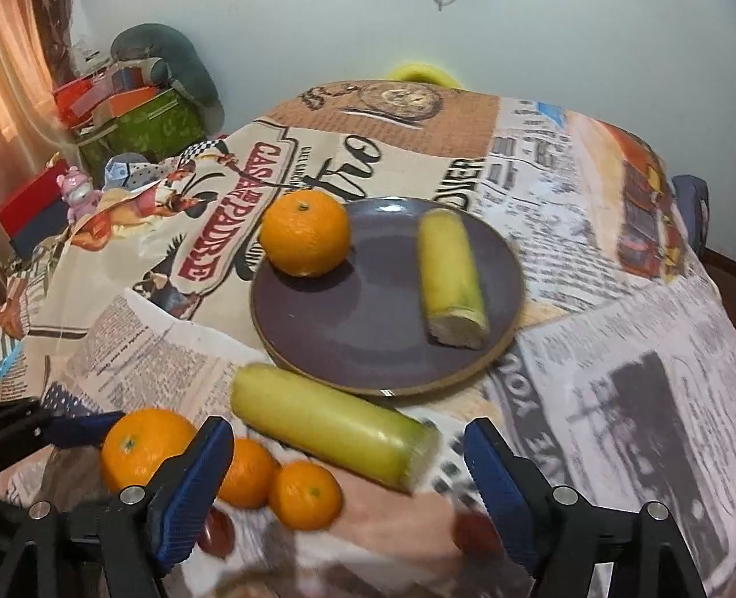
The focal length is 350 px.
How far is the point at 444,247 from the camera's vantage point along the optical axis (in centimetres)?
23.0

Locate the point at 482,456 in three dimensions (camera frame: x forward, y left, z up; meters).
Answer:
(0.092, -0.034, -0.045)

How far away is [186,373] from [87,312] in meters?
0.179

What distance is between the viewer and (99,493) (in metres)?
0.145

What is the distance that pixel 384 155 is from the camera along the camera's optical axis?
1.383ft

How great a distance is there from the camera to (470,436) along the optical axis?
0.104m

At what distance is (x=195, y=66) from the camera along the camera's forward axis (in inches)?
44.33

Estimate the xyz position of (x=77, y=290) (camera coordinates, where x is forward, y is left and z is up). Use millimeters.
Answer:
(284, 306, 17)

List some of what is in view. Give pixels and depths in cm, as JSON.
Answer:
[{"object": "orange", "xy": [307, 233], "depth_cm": 23.2}]

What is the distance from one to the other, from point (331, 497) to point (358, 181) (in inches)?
13.24

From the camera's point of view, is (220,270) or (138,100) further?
(138,100)

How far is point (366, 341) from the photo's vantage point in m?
0.224

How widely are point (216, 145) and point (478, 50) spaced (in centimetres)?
104.0

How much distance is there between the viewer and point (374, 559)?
0.133 m

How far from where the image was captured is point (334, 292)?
258mm

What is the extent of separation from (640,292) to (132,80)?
1.679 m

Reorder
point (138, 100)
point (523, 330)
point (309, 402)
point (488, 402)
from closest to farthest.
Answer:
point (309, 402), point (488, 402), point (523, 330), point (138, 100)

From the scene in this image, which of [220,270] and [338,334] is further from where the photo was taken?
[220,270]
